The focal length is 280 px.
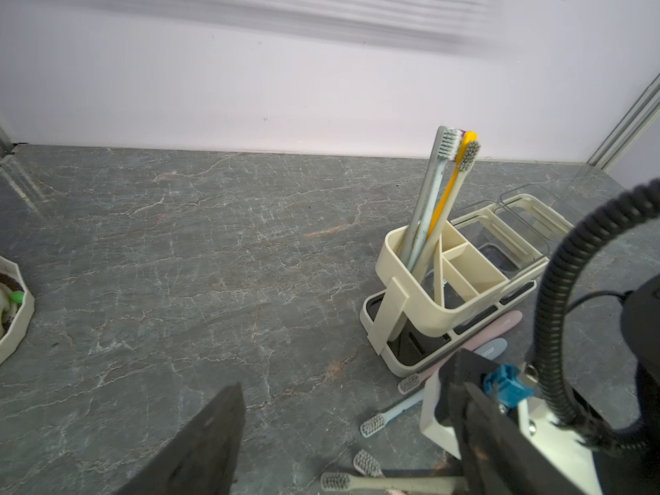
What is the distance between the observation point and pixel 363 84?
474 mm

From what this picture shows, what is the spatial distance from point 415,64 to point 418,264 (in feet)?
1.251

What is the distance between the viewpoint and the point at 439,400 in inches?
5.44

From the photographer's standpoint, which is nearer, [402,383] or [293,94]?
[402,383]

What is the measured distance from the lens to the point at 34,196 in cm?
36.8

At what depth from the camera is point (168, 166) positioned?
1.433 feet

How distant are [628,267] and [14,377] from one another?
0.738m

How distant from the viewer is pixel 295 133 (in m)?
0.515

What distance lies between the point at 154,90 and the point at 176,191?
165 millimetres

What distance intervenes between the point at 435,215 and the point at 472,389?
0.166m

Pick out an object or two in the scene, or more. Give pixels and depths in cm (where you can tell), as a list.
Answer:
- beige toothbrush (394, 484)
- cream toothbrush holder (427, 300): 19.3 cm

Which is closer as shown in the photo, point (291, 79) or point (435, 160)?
point (435, 160)

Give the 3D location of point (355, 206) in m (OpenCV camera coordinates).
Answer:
(0.041, -0.059, 0.425)

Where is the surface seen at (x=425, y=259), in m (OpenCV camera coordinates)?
(0.085, 0.010, 0.241)

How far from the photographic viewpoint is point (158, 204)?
38.3 cm

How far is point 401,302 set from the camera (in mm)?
217

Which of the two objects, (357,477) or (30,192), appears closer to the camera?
(357,477)

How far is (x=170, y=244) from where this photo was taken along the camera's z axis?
34.2 cm
